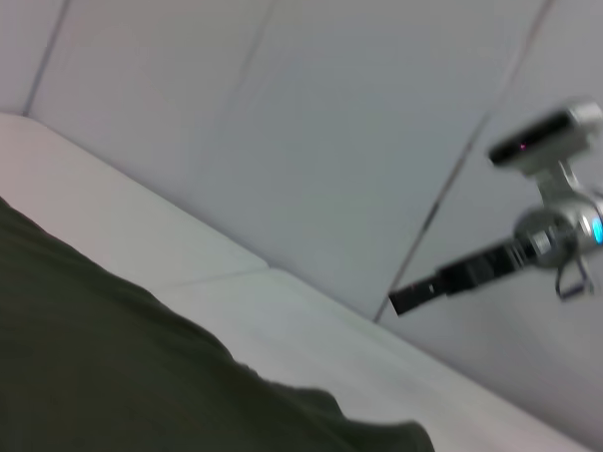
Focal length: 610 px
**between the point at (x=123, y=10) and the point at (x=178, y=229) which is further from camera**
the point at (x=123, y=10)

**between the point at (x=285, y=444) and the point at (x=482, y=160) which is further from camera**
the point at (x=482, y=160)

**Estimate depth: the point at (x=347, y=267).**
approx. 0.917 m

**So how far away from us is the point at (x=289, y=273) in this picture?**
approx. 0.947 m

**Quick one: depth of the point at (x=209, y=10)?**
approx. 0.991 m

